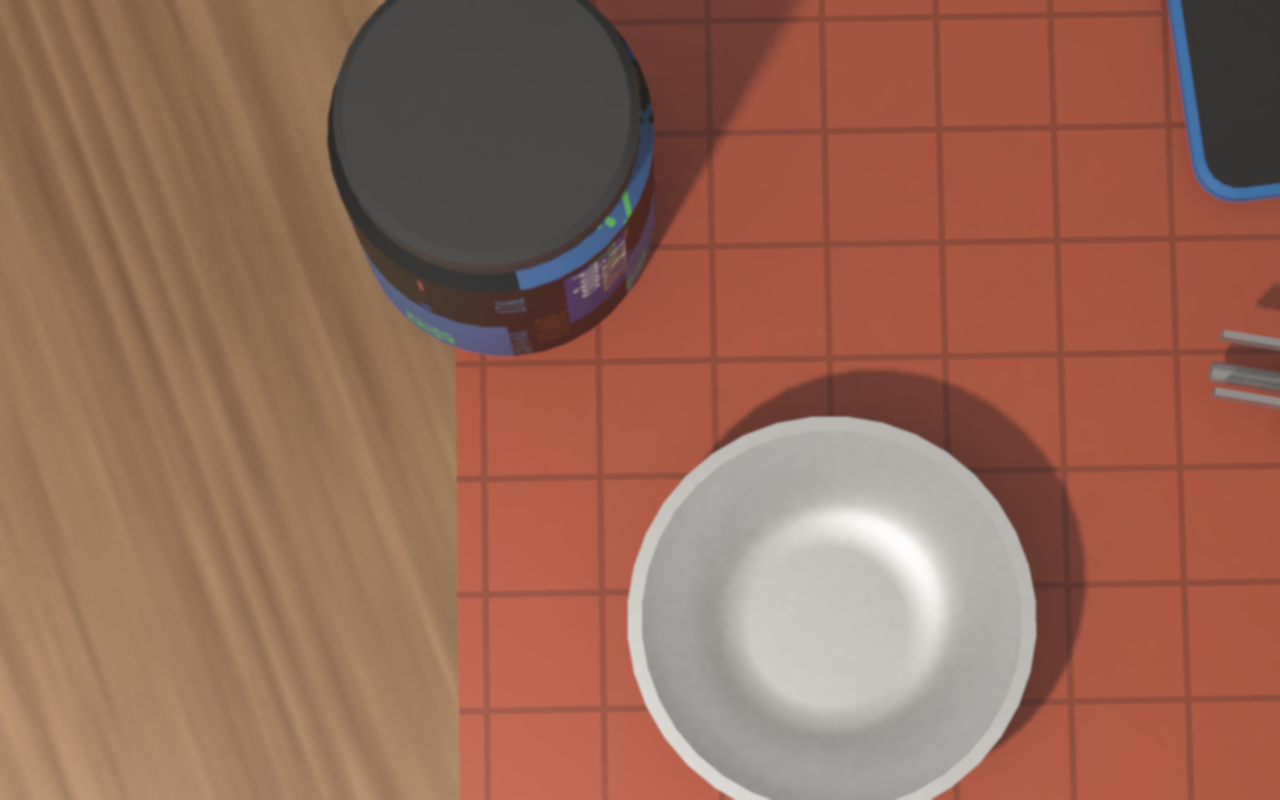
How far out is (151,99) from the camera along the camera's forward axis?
903 millimetres

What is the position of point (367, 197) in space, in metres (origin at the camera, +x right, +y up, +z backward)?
(-0.053, 0.039, -0.785)

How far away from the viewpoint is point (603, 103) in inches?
30.95

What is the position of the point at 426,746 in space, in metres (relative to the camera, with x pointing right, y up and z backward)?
(-0.047, -0.076, -0.884)

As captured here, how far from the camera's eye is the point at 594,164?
2.574 feet

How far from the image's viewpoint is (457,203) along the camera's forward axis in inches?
30.86

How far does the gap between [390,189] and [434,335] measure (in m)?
0.105

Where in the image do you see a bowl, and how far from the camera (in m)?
(831,615), 0.883 m

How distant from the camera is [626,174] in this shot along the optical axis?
2.579 ft

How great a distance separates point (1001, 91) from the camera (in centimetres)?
90.2

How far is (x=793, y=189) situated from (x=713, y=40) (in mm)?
38

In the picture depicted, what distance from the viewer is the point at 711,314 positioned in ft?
2.940

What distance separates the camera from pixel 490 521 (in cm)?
89.0

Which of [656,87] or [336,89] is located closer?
[336,89]

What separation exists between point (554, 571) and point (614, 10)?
0.127 meters

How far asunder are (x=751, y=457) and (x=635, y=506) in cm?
3.4

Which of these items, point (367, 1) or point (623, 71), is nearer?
point (623, 71)
